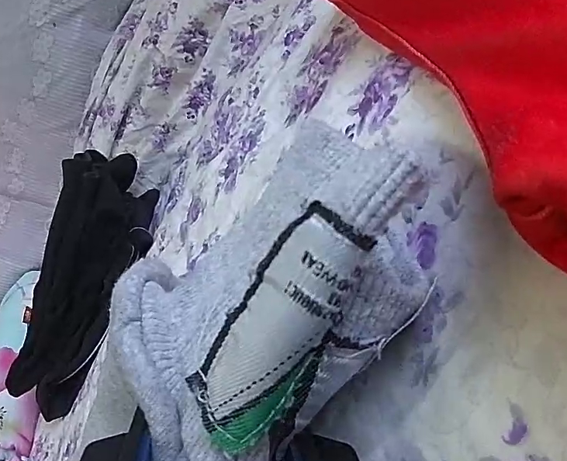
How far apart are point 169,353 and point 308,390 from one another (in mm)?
36

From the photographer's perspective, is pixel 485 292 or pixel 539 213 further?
pixel 485 292

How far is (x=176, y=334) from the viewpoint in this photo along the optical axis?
112mm

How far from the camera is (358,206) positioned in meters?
0.080

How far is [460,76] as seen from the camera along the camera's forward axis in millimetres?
115

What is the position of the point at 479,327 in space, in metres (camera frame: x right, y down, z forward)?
(0.041, 0.019, 0.091)

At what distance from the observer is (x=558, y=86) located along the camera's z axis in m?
0.080

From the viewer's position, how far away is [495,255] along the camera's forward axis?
0.316 ft

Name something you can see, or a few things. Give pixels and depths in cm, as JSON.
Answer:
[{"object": "grey socks", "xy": [175, 374], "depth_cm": 10.5}, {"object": "white sewn-in label", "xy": [292, 312], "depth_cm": 8.4}]

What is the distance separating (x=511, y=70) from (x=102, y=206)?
41.3 cm

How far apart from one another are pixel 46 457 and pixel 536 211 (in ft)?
1.941

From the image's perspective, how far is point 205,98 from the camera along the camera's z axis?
565mm

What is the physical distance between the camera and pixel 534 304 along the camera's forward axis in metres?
0.081

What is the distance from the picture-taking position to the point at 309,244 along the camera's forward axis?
82 mm

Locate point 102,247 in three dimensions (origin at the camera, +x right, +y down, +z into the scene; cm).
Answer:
(-17.8, 1.5, 45.0)

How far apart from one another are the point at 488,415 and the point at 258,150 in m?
0.241

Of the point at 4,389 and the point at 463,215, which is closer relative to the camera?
the point at 463,215

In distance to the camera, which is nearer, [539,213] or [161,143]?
[539,213]
